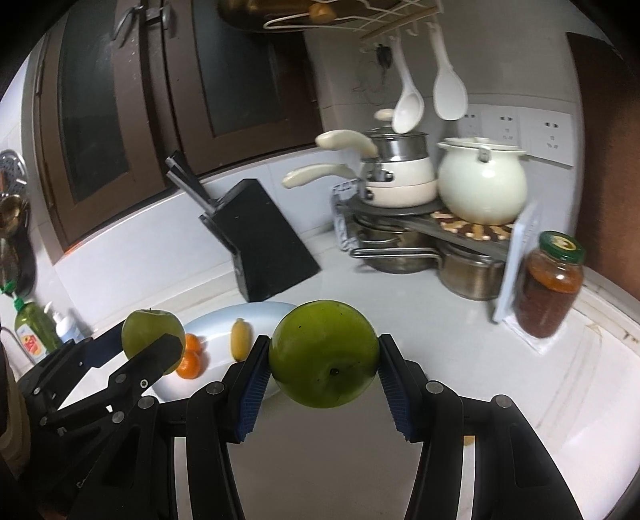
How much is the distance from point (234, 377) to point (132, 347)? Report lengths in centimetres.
approx. 9.3 cm

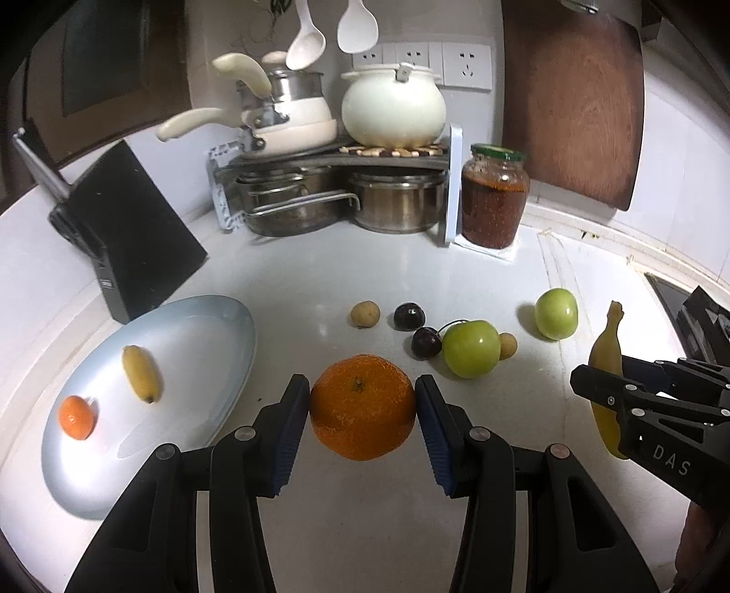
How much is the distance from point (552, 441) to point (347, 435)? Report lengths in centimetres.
approx. 17.4 cm

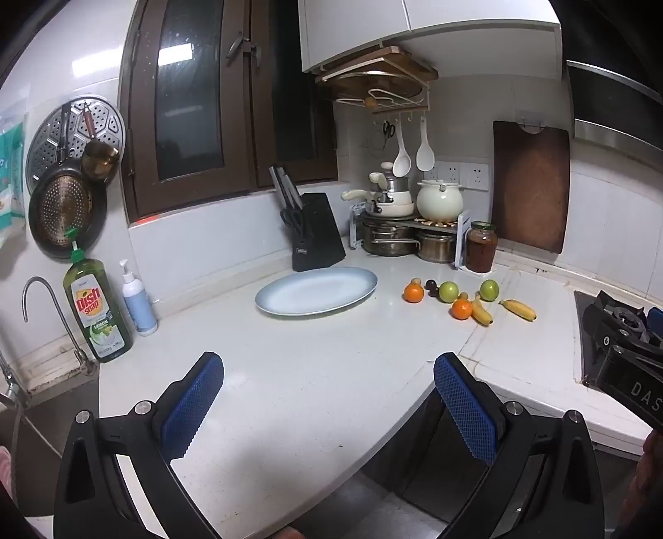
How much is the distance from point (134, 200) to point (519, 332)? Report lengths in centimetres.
approx. 95.4 cm

